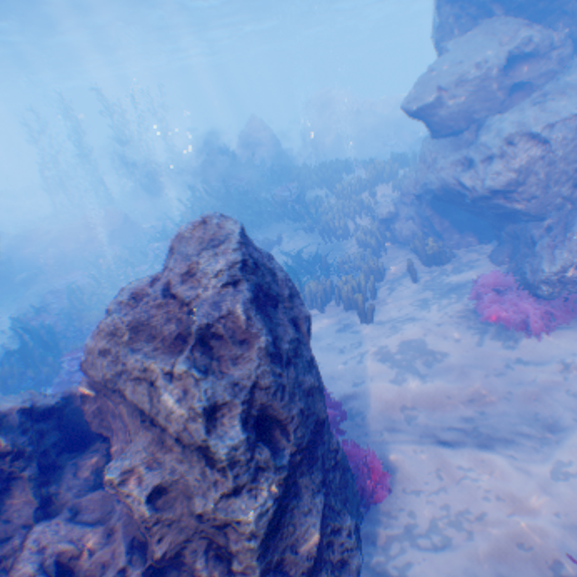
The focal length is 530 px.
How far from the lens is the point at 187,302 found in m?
4.62

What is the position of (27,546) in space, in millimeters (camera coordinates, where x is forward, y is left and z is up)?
(4798, 2131, -2135)

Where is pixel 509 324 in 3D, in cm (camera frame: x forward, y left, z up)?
(968, -420, -67)

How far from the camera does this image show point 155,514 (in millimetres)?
4470

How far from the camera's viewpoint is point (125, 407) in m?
4.94

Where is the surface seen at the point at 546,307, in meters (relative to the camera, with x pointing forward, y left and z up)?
(9.35, -4.76, -0.35)

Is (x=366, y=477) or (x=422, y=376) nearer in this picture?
(x=366, y=477)

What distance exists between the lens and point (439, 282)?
40.0ft

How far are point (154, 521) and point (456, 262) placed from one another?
33.3ft

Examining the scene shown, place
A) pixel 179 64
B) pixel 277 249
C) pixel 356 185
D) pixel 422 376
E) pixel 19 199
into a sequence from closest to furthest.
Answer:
pixel 422 376 → pixel 277 249 → pixel 356 185 → pixel 19 199 → pixel 179 64

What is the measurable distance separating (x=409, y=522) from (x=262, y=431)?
2800 millimetres

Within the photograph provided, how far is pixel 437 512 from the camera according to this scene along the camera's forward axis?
6.43 metres

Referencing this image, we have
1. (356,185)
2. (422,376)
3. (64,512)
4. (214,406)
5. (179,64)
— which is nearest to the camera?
(214,406)

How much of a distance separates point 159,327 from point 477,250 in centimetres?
1019

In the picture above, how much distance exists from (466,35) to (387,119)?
18.4 meters

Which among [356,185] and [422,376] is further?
[356,185]

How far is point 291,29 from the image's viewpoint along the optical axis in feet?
176

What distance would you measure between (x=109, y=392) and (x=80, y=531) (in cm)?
122

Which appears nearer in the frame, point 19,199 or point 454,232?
point 454,232

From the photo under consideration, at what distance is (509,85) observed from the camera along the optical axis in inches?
464

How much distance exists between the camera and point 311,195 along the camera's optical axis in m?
19.7

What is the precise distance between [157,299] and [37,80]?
6005cm

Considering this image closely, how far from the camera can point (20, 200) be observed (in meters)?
45.7
